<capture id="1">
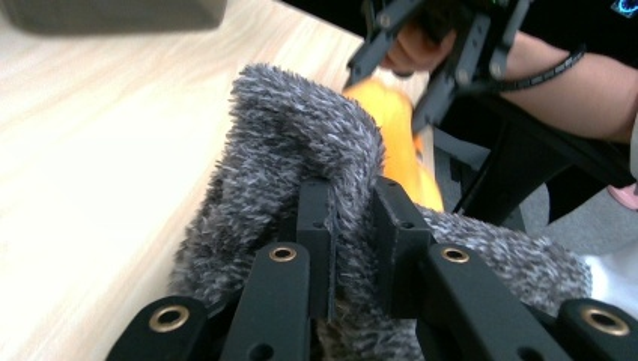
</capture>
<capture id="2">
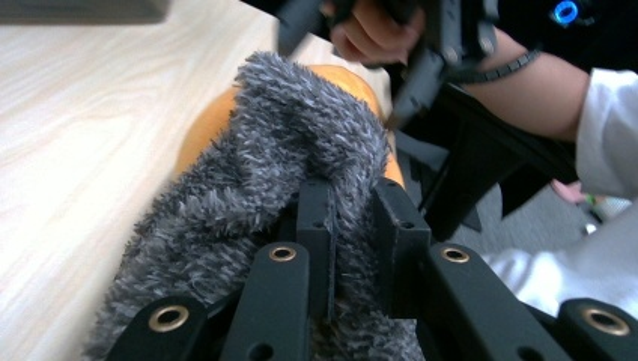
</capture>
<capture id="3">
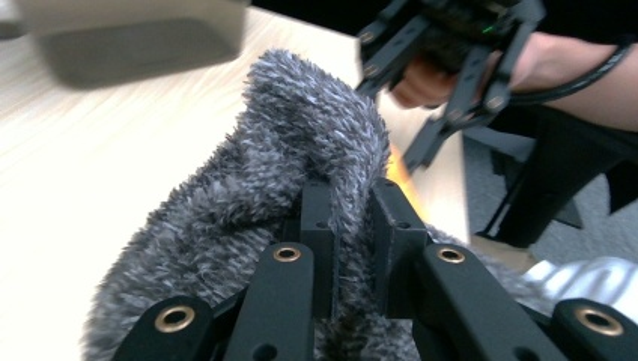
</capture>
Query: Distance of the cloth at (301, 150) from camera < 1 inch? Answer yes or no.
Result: No
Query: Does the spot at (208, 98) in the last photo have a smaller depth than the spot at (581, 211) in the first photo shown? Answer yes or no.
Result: Yes
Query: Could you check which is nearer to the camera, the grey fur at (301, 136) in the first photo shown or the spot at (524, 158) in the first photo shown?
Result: The grey fur at (301, 136) in the first photo shown
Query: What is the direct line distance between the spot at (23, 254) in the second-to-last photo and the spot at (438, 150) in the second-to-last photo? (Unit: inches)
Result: 60.3 inches
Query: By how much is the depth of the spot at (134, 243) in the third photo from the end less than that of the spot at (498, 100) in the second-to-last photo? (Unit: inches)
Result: 6.6 inches
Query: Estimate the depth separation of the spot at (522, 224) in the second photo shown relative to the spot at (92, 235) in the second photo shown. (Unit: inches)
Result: 57.1 inches
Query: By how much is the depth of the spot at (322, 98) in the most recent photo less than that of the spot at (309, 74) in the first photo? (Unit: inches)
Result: 11.8 inches
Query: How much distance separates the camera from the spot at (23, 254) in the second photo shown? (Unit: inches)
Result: 6.2 inches
